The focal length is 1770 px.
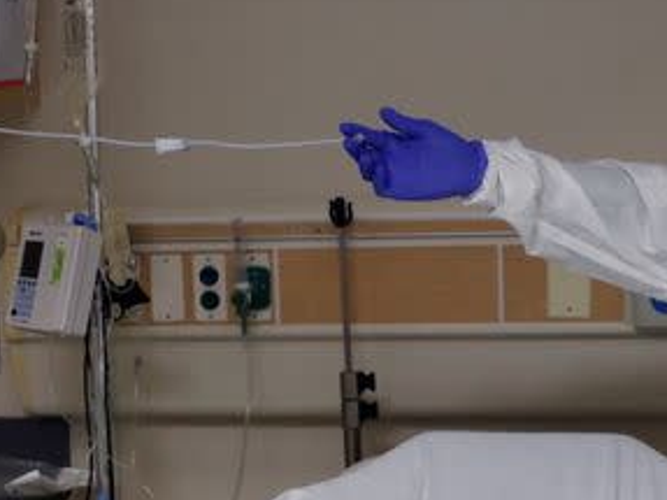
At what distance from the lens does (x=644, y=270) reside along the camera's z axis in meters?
2.49

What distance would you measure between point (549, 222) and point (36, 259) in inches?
35.5

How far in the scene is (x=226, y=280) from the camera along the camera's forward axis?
10.1 ft

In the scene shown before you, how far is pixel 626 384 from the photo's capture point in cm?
300

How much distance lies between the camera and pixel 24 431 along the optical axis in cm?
323

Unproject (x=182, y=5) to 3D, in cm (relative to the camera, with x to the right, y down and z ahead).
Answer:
(-27, -43, 313)

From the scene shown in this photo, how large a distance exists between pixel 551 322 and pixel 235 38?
29.3 inches

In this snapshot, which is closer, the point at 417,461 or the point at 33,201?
the point at 417,461

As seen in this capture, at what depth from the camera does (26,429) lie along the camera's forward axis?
3224 millimetres

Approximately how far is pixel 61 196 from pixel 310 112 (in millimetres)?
478

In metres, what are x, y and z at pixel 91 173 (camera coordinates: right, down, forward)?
(-0.37, -0.12, 2.75)

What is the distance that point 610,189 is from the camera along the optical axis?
2473 mm

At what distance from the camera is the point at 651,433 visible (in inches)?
120

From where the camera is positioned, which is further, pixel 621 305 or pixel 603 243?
pixel 621 305

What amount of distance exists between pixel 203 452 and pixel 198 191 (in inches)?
18.5

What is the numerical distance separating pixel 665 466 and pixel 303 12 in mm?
1028

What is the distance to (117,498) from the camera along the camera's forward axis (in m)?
3.22

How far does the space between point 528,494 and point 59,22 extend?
122 centimetres

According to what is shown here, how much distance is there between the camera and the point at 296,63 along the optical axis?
310 centimetres

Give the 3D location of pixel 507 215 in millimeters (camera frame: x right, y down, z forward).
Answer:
(241, -48, 2440)
